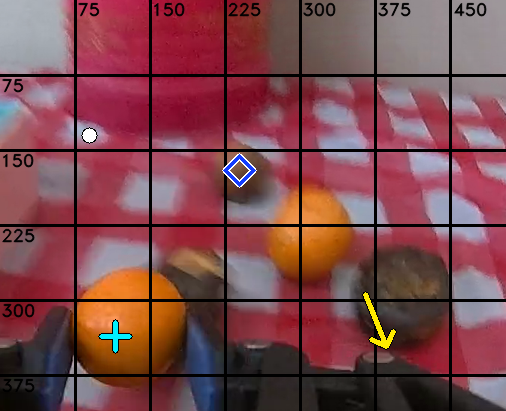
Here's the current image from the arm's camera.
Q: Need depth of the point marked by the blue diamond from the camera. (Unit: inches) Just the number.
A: 11.5
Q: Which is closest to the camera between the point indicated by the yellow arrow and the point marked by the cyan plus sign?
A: point marked by the cyan plus sign
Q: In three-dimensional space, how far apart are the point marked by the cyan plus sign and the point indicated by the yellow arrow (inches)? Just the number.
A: 5.2
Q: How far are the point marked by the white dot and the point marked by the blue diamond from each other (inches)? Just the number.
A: 4.6
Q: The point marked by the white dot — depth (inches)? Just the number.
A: 13.8
